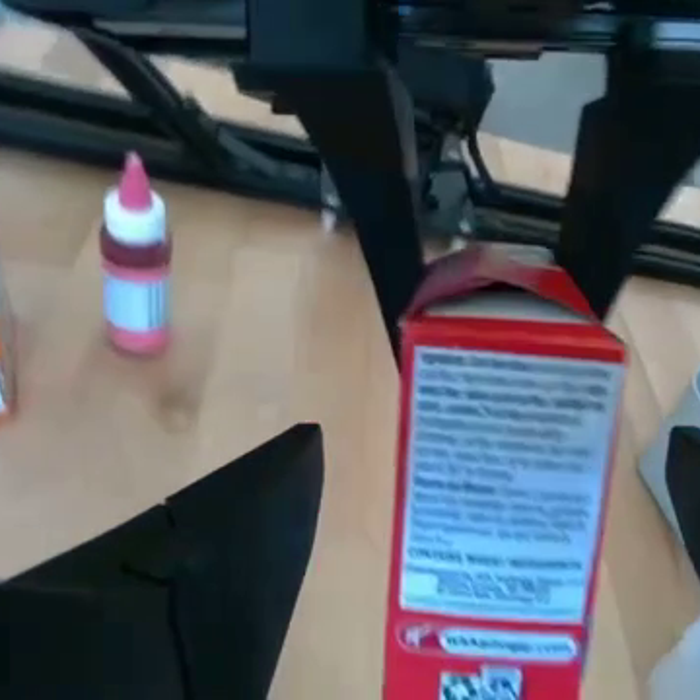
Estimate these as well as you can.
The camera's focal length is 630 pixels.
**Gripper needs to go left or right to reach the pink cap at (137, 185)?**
left

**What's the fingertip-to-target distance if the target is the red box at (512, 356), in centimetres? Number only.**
1.7

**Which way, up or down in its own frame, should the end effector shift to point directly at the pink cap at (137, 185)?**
up

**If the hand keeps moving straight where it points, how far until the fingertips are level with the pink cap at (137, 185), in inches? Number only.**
8.3

